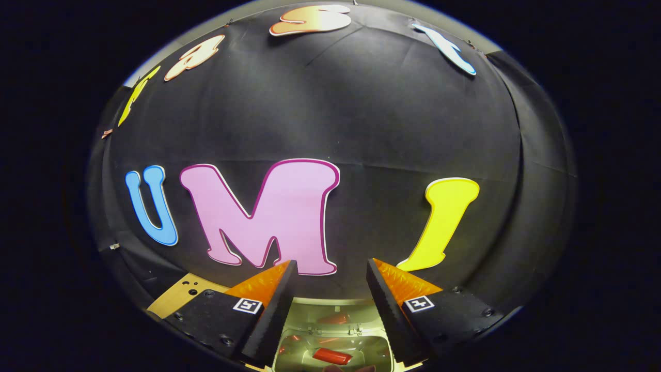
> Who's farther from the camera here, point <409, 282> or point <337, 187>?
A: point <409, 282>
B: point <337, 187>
B
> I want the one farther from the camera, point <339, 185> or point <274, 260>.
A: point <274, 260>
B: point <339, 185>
A
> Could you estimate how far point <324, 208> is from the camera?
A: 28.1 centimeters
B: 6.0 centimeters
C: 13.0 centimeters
A
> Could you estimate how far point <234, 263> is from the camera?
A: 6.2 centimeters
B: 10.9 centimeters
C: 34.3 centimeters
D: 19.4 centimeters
C
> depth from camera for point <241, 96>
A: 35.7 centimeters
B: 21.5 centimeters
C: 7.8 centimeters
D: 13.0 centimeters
B
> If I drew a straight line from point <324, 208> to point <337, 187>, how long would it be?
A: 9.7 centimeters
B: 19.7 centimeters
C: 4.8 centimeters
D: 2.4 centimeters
C
